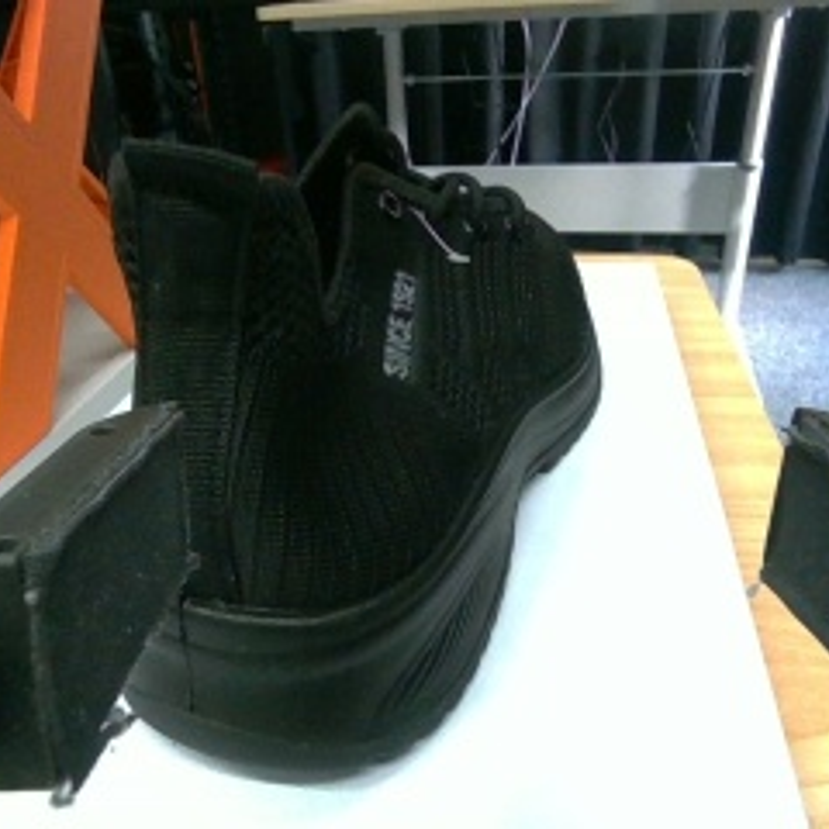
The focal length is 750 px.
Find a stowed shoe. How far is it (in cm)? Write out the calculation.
Pixel: (381, 385)
Edge pixels: (351, 112), (369, 761)
Size in pixels = √((369 - 351)² + (761 - 112)²) = 649 px
Physical size ≈ 16.3 cm
Distance from the camera = focal length × physical size / size in pixels = 750 × 16.3 / 649 = 18.8 cm
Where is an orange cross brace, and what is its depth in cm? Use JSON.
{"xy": [5, 129], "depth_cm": 23.9}
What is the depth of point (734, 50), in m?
1.80
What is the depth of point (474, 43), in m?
1.88
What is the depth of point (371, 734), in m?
0.15
